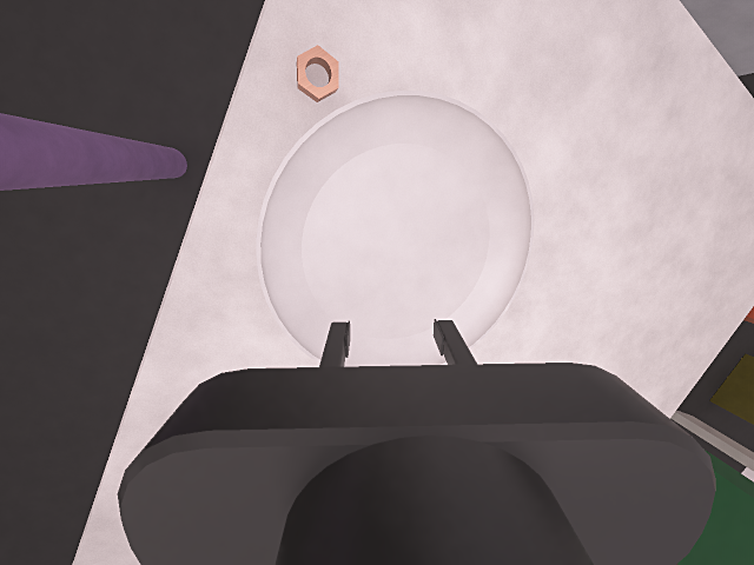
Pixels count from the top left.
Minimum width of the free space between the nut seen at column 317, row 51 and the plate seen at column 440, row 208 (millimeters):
14 millimetres
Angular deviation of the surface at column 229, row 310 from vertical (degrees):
90°
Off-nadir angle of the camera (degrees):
25°
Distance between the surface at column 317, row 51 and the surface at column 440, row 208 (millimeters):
138 millimetres
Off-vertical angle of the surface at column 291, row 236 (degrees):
69°
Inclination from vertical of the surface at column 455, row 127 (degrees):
62°
